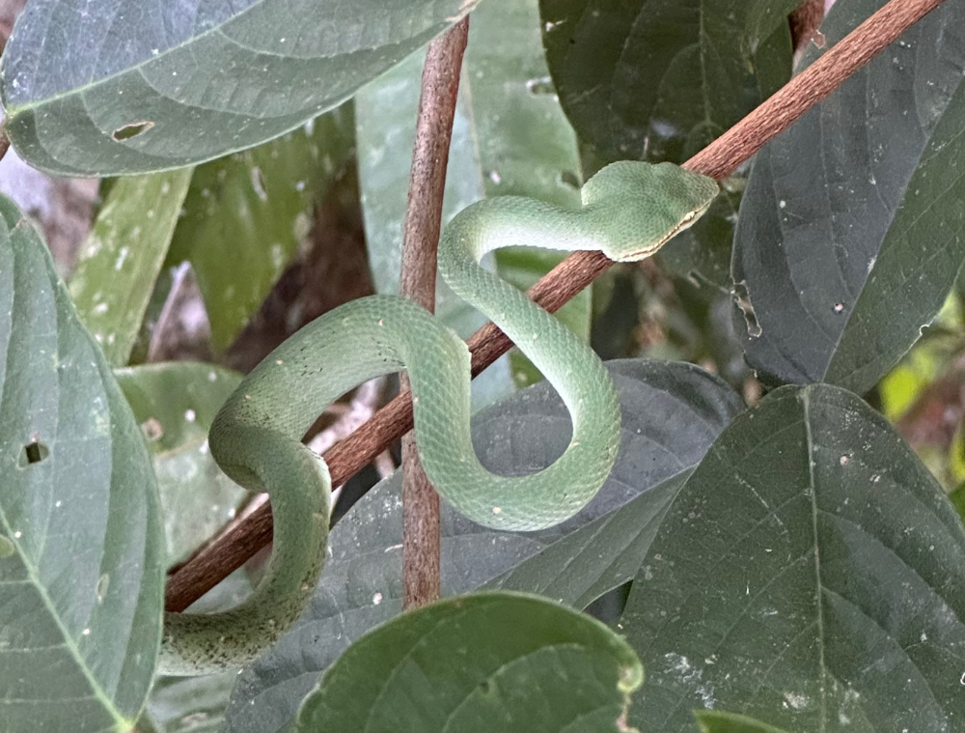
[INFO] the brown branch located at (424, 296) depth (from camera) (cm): 40.7
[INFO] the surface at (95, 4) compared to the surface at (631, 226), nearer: surface at (95, 4)
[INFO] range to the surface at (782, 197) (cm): 40.6
